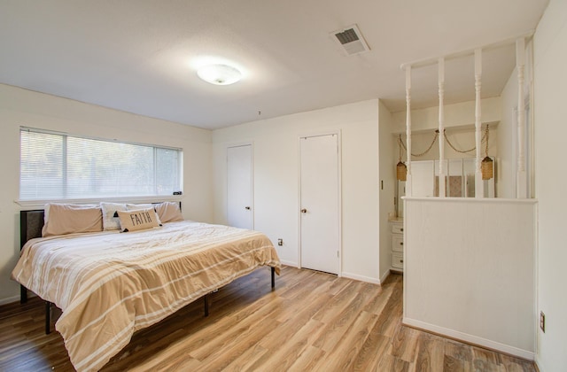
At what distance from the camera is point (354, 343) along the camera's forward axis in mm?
2102

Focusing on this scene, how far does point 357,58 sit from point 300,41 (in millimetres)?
593

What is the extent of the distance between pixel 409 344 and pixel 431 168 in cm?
254

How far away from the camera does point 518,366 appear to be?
1.82m

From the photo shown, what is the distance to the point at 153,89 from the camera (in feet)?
9.91

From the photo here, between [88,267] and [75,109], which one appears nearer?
[88,267]

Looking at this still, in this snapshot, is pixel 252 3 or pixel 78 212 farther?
pixel 78 212

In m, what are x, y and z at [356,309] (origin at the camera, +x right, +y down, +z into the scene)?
(0.77, 1.30, 2.68)

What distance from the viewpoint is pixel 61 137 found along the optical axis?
3375 mm

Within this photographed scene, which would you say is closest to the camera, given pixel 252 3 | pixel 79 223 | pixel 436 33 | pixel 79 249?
pixel 252 3

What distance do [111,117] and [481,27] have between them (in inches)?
174

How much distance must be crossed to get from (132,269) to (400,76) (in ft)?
10.0

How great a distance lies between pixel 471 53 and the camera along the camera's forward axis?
2.15m

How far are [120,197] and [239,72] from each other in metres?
2.75

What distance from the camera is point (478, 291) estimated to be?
207 cm

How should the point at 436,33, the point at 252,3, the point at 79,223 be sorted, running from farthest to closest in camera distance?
the point at 79,223, the point at 436,33, the point at 252,3

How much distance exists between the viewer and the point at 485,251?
6.73 feet

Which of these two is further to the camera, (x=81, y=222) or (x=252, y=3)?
(x=81, y=222)

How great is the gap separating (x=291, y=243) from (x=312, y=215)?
602 mm

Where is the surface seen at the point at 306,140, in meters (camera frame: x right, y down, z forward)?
(0.37, -0.71, 3.96)

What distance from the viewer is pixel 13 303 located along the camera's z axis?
286cm

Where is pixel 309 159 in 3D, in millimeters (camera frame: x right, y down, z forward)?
(404, -404, 3932)

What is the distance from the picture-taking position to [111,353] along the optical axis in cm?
165
